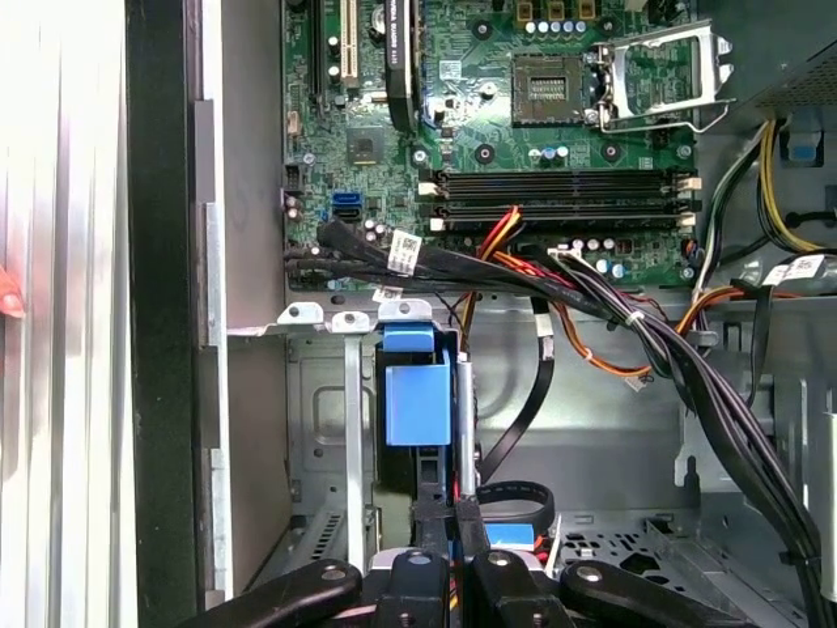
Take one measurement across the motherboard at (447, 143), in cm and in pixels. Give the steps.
Actual size: about 24.2 cm
Endpoints: (285, 143), (692, 143)
Size in the image = 692 - 285 = 407 px
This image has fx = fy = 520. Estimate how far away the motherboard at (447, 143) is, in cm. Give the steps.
Distance = focal length * actual size / size in the image = 520 * 24.2 / 407 = 30.9 cm
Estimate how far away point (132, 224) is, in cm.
15.4
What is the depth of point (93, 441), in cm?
33.2
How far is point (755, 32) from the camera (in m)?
0.258
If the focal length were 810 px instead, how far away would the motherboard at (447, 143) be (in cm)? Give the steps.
Distance = focal length * actual size / size in the image = 810 * 24.2 / 407 = 48.2 cm
